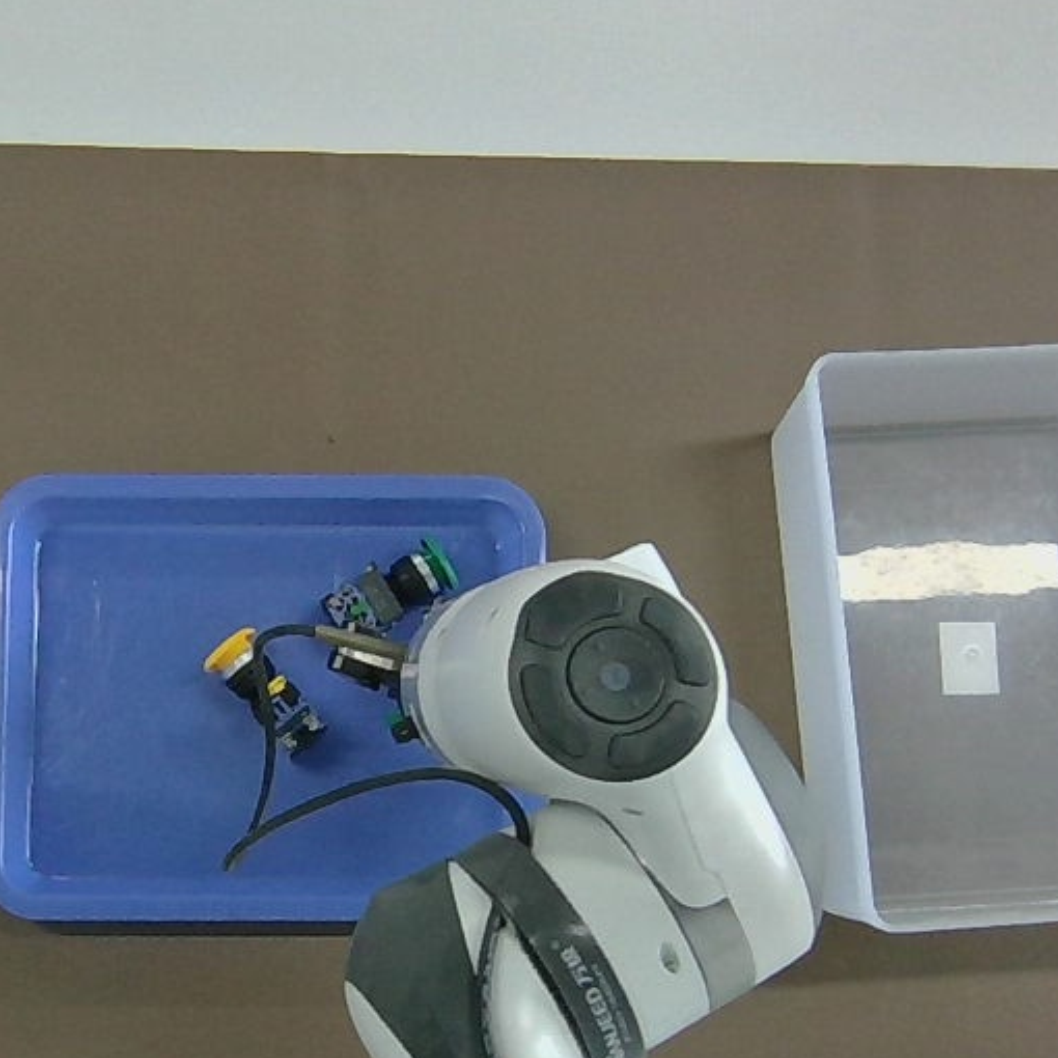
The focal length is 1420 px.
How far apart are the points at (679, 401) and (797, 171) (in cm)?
17.7
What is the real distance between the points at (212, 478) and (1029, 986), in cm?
58.3
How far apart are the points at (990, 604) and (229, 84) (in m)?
0.595
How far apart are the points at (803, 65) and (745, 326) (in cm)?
18.7
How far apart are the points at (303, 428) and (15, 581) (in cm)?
20.5
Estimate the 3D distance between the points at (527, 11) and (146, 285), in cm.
31.7
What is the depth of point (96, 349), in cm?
90.6
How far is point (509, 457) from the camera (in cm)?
89.9
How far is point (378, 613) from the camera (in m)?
0.859
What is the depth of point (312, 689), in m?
0.870
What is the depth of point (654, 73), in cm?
94.2
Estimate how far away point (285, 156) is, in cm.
92.8
